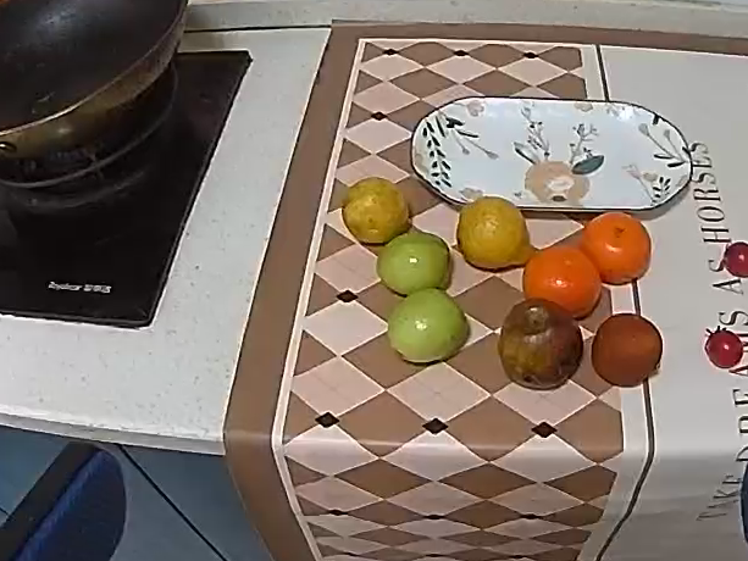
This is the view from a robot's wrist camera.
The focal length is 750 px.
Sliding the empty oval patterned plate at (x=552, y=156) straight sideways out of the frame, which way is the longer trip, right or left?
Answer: Left
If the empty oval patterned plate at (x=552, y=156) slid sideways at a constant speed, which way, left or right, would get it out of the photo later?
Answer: Left
